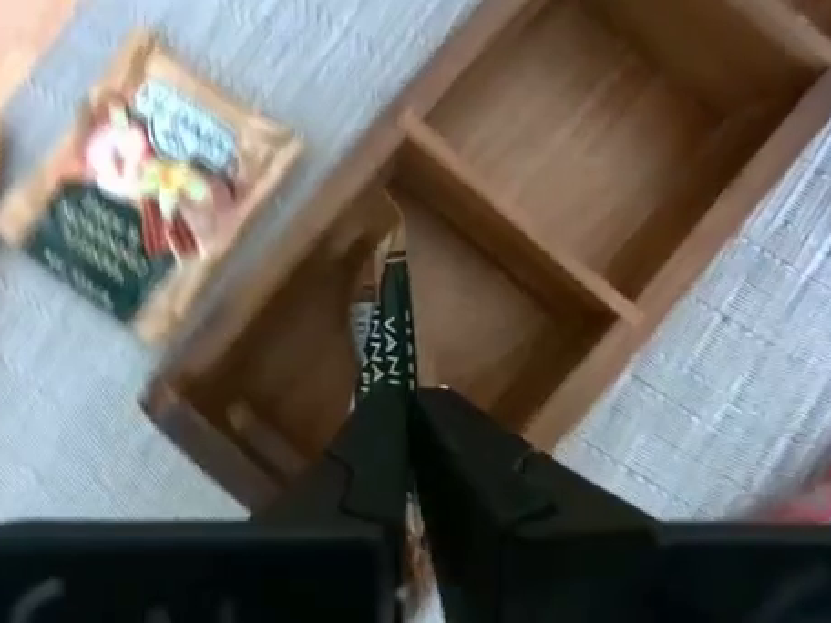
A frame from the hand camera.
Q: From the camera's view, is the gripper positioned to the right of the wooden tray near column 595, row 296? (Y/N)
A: N
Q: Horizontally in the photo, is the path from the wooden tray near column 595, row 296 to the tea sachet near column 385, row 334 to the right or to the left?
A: left
